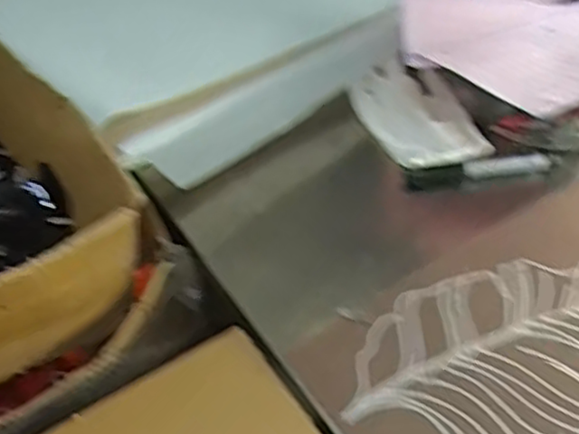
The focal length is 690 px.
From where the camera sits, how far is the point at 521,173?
0.615 m

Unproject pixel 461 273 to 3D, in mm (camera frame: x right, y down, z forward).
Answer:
(135, 44, 545)

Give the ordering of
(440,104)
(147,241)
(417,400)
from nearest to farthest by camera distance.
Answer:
(417,400), (147,241), (440,104)

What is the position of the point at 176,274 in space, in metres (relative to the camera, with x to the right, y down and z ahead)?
(-0.095, 0.048, 0.582)

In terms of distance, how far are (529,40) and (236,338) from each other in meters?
0.362

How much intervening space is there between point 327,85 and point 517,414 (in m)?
0.344

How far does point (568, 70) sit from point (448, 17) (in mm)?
145

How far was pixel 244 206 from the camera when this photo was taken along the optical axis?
644 mm

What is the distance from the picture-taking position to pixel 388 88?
68.7 cm

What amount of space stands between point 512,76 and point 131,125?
1.030 feet

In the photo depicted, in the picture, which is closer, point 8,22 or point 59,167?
point 59,167

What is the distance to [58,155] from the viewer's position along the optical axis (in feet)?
2.037

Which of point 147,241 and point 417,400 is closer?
point 417,400

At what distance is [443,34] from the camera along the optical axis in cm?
61.6

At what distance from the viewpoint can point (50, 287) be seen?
489 millimetres

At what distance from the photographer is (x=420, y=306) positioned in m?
0.523

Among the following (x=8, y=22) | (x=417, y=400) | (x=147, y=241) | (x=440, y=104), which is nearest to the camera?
(x=417, y=400)

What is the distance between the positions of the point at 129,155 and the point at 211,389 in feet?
0.679

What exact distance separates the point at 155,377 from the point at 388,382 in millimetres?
170

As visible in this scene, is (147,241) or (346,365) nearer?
(346,365)

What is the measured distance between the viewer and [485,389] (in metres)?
0.480

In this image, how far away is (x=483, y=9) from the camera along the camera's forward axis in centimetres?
67.5

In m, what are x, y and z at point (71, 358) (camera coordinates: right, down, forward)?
(-0.180, 0.117, 0.569)
